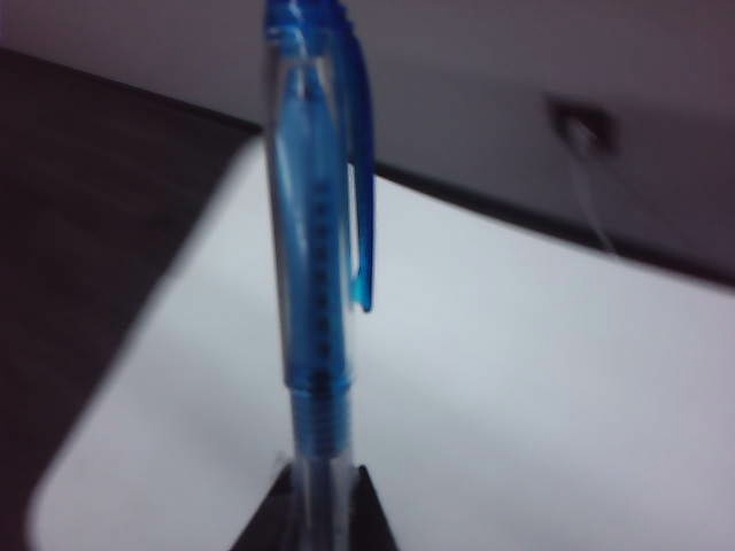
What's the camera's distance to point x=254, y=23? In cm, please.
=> 107.9 centimeters
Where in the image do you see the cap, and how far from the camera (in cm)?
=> x=316, y=115, 7.4 centimeters
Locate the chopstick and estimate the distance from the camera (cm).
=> not in view
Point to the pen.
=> x=312, y=379
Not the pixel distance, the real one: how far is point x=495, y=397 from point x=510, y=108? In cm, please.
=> 62.0 centimeters
